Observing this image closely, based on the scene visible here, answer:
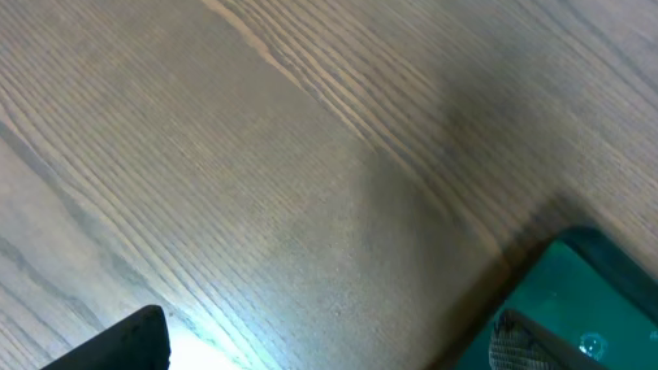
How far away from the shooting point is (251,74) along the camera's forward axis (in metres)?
0.347

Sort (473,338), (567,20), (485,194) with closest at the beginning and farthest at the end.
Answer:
(473,338)
(485,194)
(567,20)

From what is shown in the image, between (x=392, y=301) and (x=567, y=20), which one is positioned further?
(x=567, y=20)

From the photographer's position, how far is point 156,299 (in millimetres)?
308

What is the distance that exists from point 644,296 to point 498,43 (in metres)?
0.228

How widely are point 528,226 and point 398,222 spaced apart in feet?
0.337

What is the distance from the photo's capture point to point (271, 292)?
12.25 inches

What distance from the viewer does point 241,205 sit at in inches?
12.75

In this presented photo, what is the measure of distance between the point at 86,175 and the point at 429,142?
270 mm

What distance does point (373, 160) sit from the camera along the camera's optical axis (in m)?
0.335

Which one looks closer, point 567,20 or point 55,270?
point 55,270

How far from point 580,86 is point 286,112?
251 millimetres

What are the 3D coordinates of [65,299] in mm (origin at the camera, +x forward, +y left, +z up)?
(305, 191, -83)

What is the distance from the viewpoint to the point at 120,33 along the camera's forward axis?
13.80 inches

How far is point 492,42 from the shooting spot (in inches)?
14.26

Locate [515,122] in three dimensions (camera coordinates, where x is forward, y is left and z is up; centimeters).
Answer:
(34.8, -15.4, 5.2)

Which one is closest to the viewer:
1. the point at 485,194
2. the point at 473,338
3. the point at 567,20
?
the point at 473,338

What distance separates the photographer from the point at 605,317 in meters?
0.312

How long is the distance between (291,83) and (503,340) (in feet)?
0.952

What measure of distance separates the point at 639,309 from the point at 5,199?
0.485 meters

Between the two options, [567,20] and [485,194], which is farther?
[567,20]

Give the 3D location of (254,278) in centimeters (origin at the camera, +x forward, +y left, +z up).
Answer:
(31.3, 5.5, -6.9)

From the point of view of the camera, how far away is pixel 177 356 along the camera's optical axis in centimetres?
30.0
